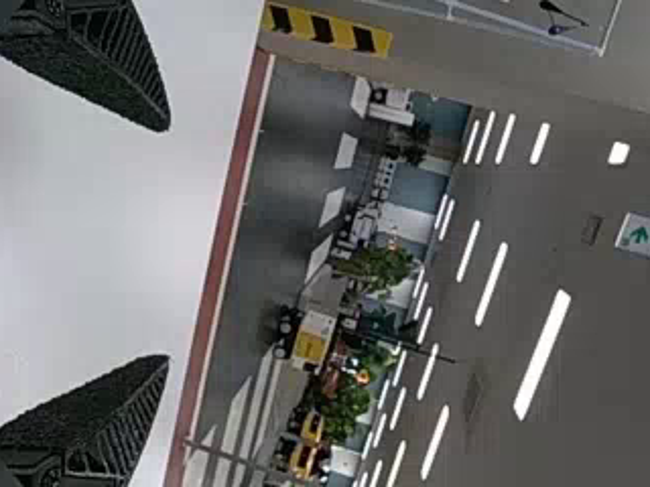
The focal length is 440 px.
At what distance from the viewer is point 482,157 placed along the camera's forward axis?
962.4 cm

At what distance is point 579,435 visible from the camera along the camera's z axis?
9.752ft

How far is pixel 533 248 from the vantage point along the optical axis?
497.0 cm

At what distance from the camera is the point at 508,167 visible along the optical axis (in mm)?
7206

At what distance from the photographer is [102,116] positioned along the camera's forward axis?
0.30 meters

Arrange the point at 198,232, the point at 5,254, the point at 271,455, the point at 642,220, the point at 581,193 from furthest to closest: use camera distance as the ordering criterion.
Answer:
the point at 271,455
the point at 581,193
the point at 642,220
the point at 198,232
the point at 5,254

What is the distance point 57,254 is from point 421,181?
14.61 m

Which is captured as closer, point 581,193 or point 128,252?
point 128,252

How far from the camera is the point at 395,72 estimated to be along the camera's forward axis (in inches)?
86.45

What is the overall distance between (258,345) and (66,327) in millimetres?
4820

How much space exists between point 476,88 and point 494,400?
392.6 cm

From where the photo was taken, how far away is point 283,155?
12.556 ft

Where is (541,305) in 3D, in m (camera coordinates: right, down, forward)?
(2.169, 0.620, 4.295)

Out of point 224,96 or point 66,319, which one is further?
point 224,96

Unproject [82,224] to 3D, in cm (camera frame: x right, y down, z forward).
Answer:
(-16.7, -1.3, 30.9)

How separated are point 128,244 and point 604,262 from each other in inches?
146.81

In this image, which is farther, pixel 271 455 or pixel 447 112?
pixel 447 112

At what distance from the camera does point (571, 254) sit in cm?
391.6

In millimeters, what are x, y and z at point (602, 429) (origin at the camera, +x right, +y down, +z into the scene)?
(1788, 1199, 2734)

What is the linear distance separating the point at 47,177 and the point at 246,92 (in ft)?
8.45

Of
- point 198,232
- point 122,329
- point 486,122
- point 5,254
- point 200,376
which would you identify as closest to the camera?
point 5,254

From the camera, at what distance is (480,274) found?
701.4 centimetres

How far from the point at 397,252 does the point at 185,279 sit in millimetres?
9335
